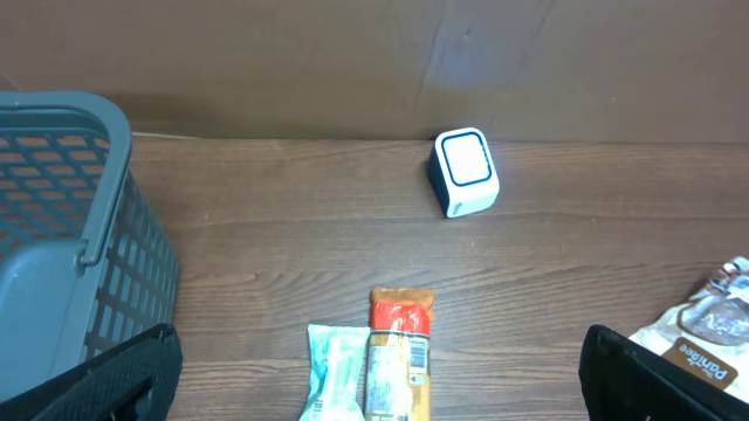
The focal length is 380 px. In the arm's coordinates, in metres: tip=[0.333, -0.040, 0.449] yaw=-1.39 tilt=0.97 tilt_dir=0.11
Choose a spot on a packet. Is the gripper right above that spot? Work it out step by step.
Packet: at (399, 370)
Spot straight below the gripper: (335, 408)
Error right in the picture ≈ 0.082 m
Error up in the picture ≈ 0.046 m
Picture right, in the arm's axes = (cos(yaw), sin(yaw)) = (cos(-1.39), sin(-1.39)) = (0.180, -0.984)
Picture up, in the arm's axes = (-sin(yaw), cos(yaw)) = (0.984, 0.180)
Move = error right × picture right + error up × picture up = 0.082 × (0.180, -0.984) + 0.046 × (0.984, 0.180) = (0.060, -0.072) m
Goal = tip + move = (0.333, -0.040) + (0.060, -0.072) = (0.393, -0.112) m
Length of the move = √(0.060² + (-0.072)²) = 0.094 m
Lined up (within 0.02 m)? 0.094 ≥ 0.02, so no
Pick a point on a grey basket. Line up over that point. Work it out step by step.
Grey basket: at (89, 268)
Spot straight below the gripper: (335, 408)
Error right in the picture ≈ -0.205 m
Error up in the picture ≈ 0.087 m
Picture right, in the arm's axes = (cos(yaw), sin(yaw)) = (cos(-1.39), sin(-1.39)) = (0.180, -0.984)
Picture up, in the arm's axes = (-sin(yaw), cos(yaw)) = (0.984, 0.180)
Move = error right × picture right + error up × picture up = -0.205 × (0.180, -0.984) + 0.087 × (0.984, 0.180) = (0.049, 0.217) m
Goal = tip + move = (0.333, -0.040) + (0.049, 0.217) = (0.382, 0.177) m
Length of the move = √(0.049² + 0.217²) = 0.222 m
Lined up before the move (within 0.02 m)? 0.222 ≥ 0.02, so no
